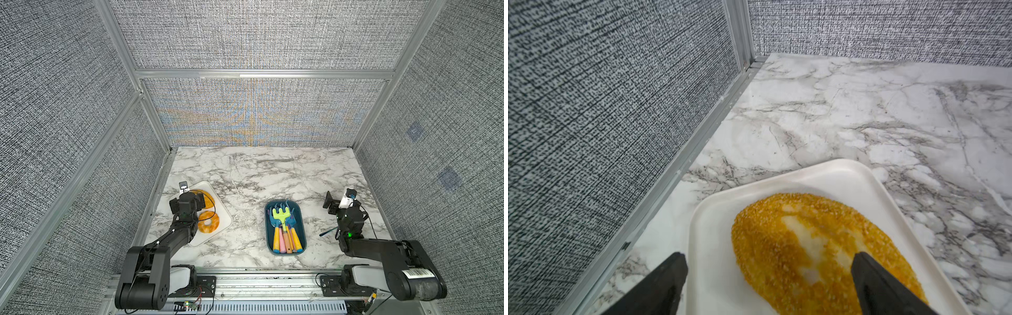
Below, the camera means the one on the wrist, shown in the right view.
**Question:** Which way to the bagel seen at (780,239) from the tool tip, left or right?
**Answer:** right

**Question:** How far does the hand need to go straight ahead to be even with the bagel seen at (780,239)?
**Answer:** 3.0 centimetres

